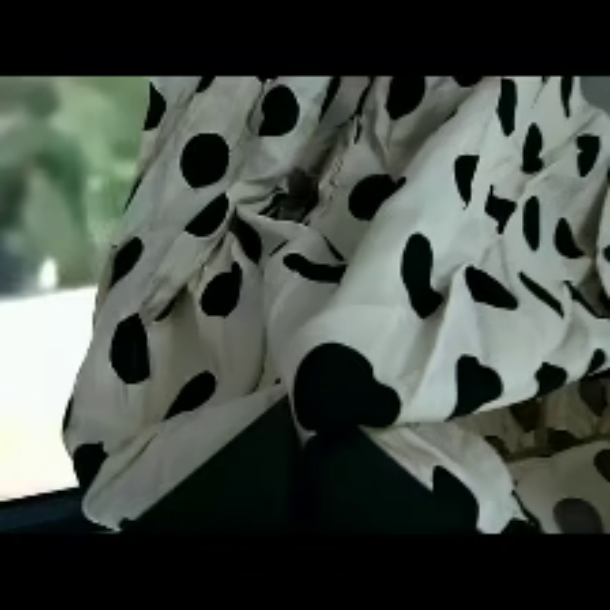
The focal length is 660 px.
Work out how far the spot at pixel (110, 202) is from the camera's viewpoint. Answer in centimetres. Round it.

34 cm

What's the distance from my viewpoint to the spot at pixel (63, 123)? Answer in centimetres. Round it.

32 cm

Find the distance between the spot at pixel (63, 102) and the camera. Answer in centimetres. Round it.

32 cm

